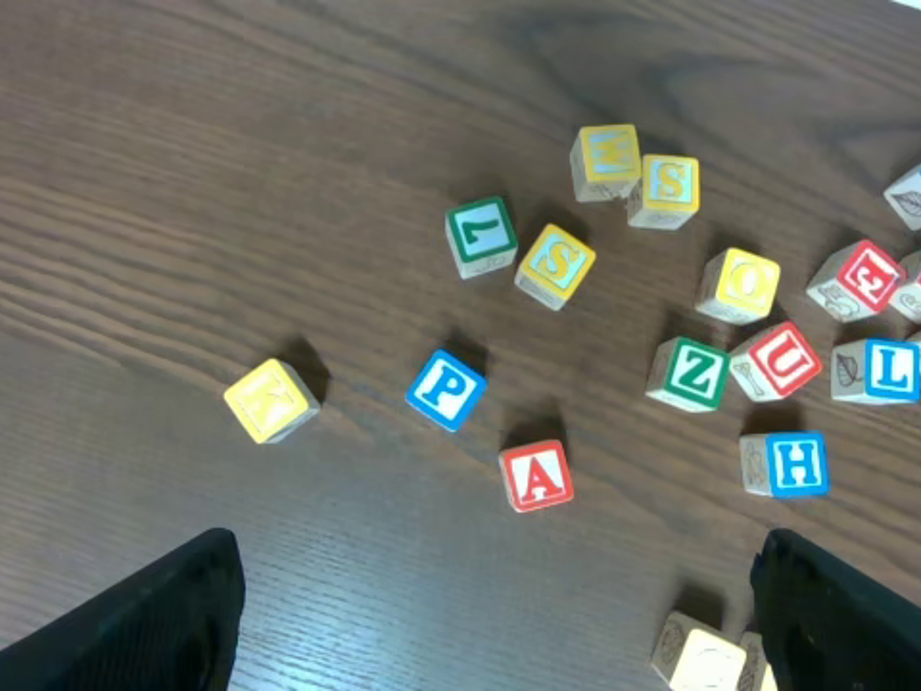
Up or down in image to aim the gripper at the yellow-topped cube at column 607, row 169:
Up
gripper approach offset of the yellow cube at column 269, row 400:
0.184 m
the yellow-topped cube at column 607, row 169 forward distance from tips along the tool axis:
0.263 m
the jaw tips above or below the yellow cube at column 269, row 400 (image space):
Below
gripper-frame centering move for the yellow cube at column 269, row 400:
Left: 0.107 m, down: 0.082 m
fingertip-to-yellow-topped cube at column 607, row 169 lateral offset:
Right: 0.059 m
